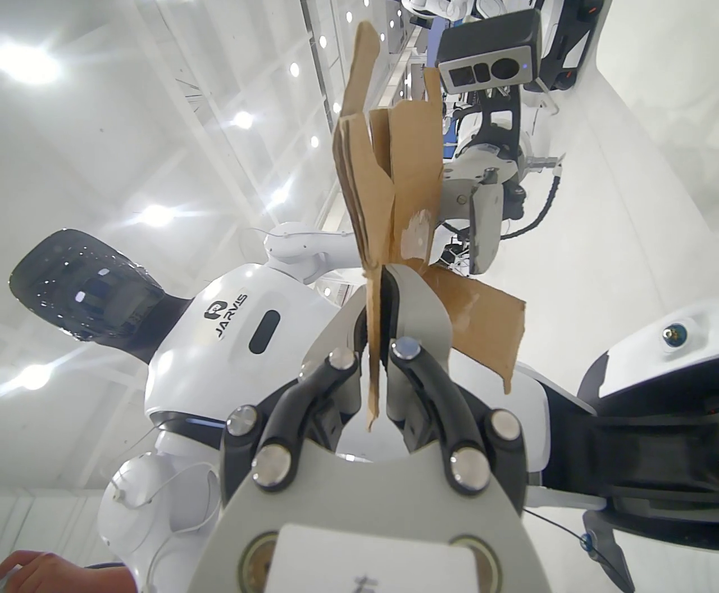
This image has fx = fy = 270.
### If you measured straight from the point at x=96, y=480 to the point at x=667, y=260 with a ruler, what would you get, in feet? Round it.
21 ft

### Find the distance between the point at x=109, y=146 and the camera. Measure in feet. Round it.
10 ft

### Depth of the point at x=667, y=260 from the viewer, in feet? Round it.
2 ft

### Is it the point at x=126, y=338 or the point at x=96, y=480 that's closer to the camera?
The point at x=126, y=338

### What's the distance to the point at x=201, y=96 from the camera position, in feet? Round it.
12 ft

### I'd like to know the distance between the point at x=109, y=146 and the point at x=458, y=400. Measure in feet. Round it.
16 ft

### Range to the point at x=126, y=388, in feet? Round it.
12 ft

